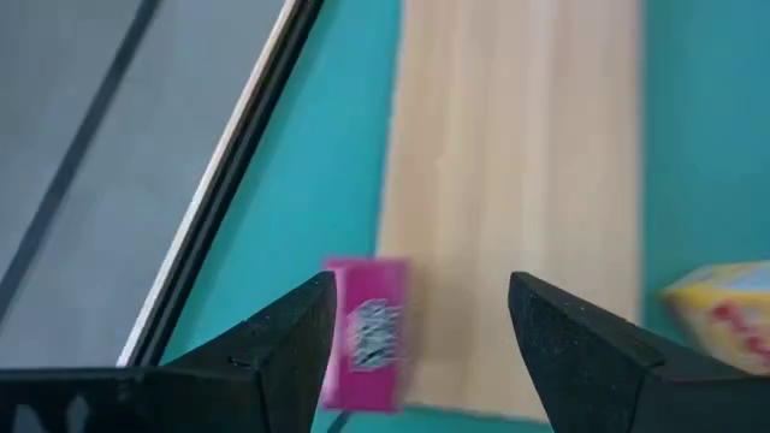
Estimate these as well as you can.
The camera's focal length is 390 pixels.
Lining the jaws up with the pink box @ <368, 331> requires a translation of 2.0 cm left and 5.4 cm down.
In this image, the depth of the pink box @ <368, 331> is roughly 18.0 cm.
